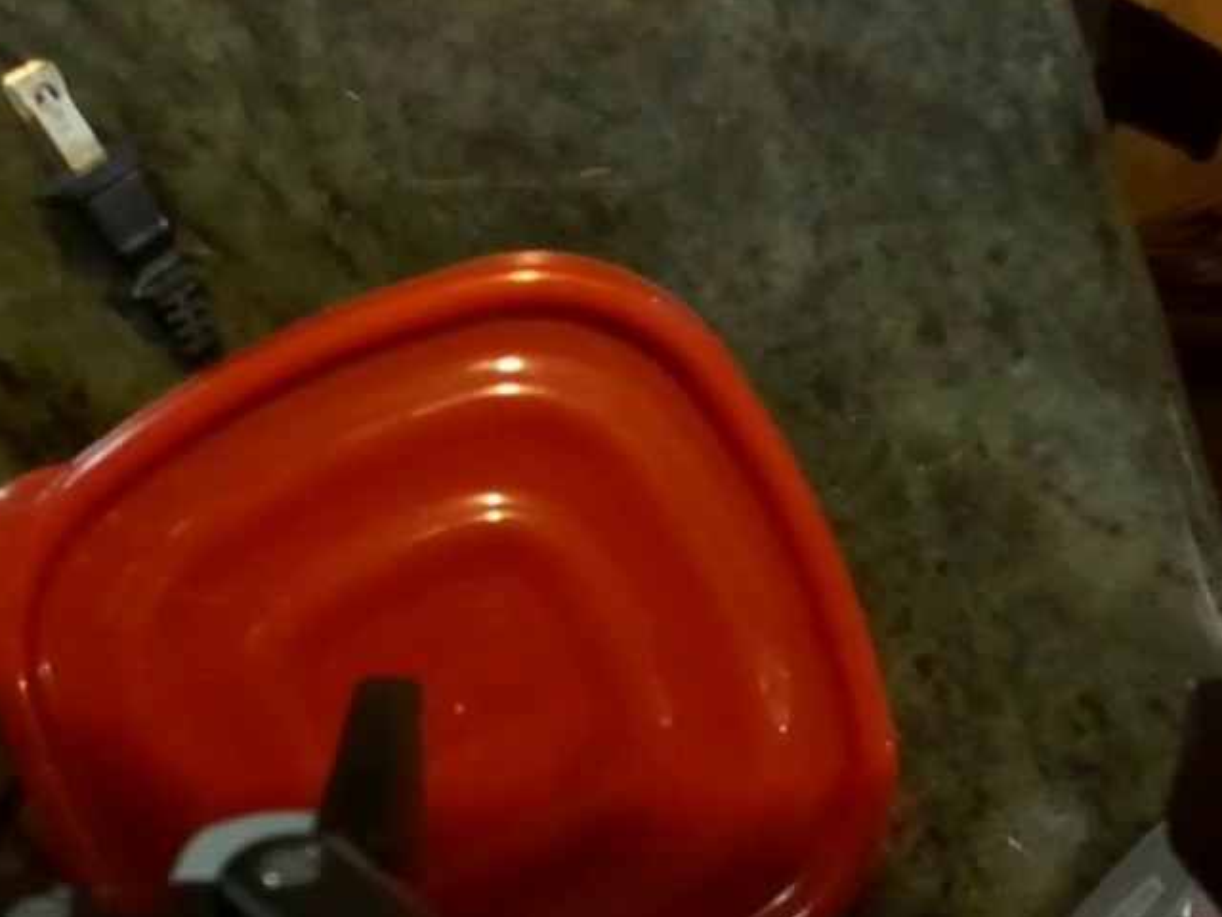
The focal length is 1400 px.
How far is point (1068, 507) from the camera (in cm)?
27.9
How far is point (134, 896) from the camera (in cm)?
26.7
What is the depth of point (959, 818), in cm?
29.3
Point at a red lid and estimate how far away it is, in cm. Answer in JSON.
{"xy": [464, 497], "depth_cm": 26.0}
